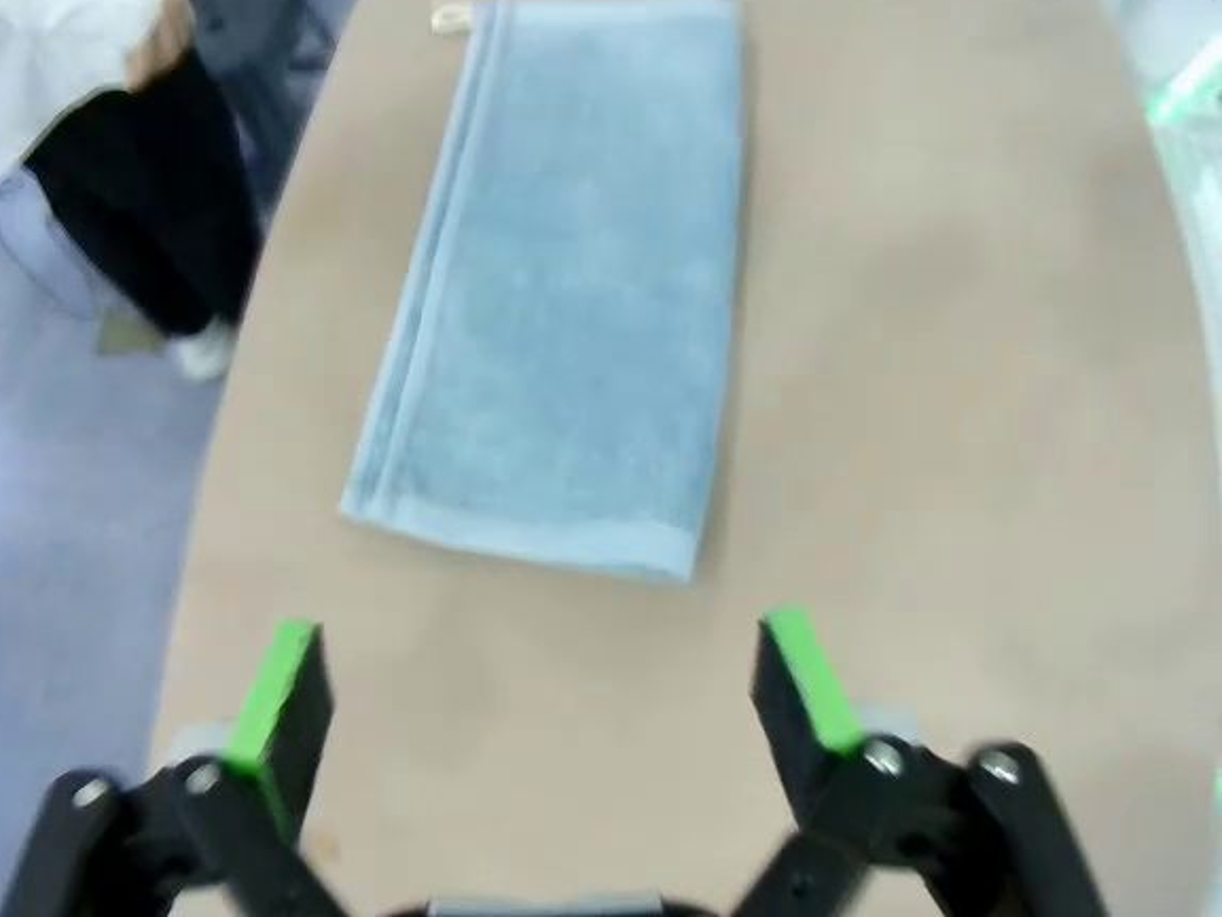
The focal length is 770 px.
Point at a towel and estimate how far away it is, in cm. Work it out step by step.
Pixel: (579, 274)
Endpoints: (416, 241), (736, 293)
Size in pixels = √((736 − 416)² + (293 − 241)²) = 324 px
Real size ≈ 17.7 cm
Distance from the camera = focal length × real size ÷ size in pixels = 770 × 17.7 ÷ 324 = 42.1 cm
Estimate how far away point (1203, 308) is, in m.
0.365
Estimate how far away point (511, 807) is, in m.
0.324
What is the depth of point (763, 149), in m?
0.420
